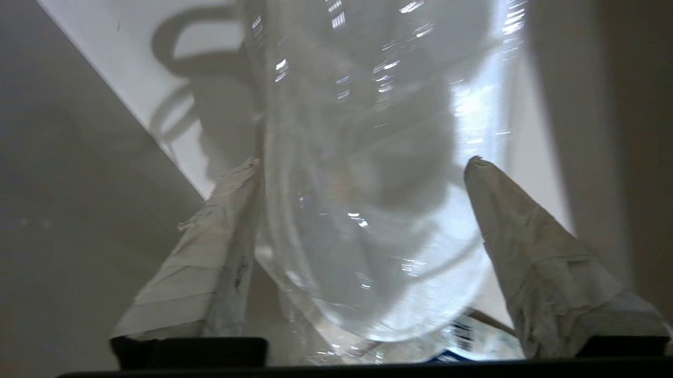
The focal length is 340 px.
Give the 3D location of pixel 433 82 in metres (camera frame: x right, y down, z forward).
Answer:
(0.043, -0.048, 0.155)

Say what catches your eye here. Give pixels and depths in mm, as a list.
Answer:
- slipper pack (367,184): 171 mm

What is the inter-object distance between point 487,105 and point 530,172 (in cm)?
5.0

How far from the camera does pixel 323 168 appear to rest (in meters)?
0.17

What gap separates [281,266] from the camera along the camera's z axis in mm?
186

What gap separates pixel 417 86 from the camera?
0.506 feet

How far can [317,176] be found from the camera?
17.1 cm

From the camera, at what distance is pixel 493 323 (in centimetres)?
23.8

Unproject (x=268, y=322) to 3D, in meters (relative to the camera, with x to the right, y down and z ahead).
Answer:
(-0.049, 0.093, 0.234)

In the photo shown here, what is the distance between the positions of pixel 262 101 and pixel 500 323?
218 mm

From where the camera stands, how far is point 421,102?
15.6 centimetres

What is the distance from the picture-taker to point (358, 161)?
6.57 inches

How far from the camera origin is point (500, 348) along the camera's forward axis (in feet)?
0.77

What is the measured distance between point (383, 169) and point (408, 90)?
3.9 centimetres

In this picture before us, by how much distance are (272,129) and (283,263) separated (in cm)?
7.1
